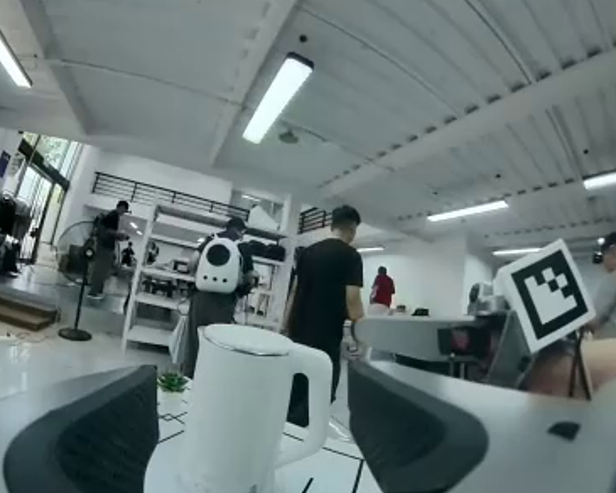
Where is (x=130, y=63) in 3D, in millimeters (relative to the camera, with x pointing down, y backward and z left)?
(-1752, -1699, 1572)

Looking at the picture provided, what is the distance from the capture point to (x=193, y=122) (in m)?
2.698

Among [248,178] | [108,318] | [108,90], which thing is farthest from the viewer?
[248,178]

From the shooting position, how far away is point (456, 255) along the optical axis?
15.365 feet

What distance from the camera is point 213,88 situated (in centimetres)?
213.7

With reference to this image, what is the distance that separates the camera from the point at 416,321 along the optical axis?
7.67 inches

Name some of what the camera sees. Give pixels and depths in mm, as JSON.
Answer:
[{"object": "handle", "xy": [316, 387], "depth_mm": 316}]

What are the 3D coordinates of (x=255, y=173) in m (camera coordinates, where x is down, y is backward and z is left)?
(-1.170, -3.868, 0.805)

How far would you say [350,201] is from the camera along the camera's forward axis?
4.594 meters

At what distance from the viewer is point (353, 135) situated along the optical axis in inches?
108.96

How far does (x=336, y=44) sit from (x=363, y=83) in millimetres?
457

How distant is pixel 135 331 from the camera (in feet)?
8.538

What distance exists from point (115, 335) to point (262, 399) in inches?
137.99

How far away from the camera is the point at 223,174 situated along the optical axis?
3.633 meters

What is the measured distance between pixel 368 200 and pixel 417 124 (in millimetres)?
2081

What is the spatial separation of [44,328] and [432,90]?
4668 mm

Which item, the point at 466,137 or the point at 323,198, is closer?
the point at 466,137

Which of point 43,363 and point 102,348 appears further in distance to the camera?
point 102,348
